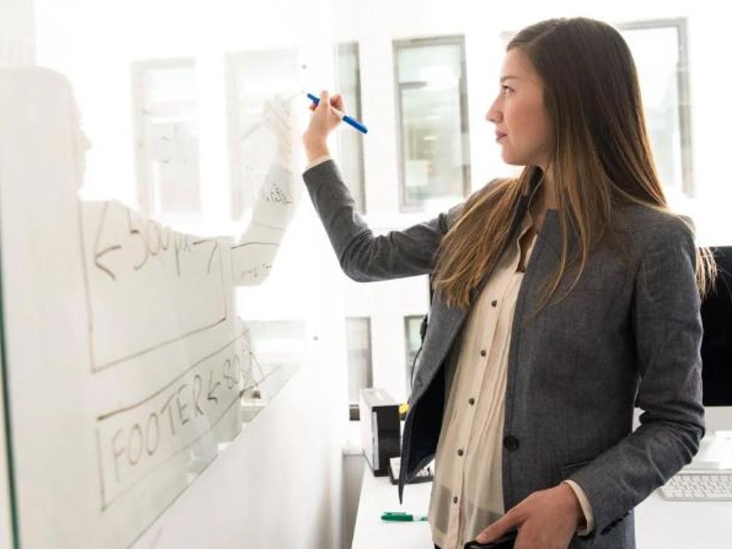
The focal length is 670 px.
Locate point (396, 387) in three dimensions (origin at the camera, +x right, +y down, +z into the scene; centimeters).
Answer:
(11, 40, 239)

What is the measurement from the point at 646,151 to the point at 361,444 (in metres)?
1.46

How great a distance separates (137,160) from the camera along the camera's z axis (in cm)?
62

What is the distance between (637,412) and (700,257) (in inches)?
22.9

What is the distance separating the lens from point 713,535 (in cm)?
132

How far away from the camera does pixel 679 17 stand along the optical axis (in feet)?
7.31

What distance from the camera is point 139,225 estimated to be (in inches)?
24.1

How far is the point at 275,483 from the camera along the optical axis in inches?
50.4

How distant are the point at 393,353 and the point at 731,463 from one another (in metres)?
1.09

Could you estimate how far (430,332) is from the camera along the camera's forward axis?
1174mm

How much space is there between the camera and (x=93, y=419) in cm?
51

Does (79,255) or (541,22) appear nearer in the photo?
(79,255)

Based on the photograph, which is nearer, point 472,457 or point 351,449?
point 472,457

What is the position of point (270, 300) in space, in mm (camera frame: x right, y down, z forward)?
(-161, 45, 1145)

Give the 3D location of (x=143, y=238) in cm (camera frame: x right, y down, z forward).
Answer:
(-20, -3, 62)

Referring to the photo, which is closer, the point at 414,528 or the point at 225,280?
the point at 225,280

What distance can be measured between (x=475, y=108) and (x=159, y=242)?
1.79m

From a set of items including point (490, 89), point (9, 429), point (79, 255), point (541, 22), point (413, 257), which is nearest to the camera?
point (9, 429)

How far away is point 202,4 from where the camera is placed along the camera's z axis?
81 centimetres

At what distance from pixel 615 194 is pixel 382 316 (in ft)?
4.64

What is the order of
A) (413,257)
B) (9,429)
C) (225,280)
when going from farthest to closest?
(413,257), (225,280), (9,429)

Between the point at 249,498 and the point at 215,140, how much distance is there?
579 mm

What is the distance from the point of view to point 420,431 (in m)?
1.21
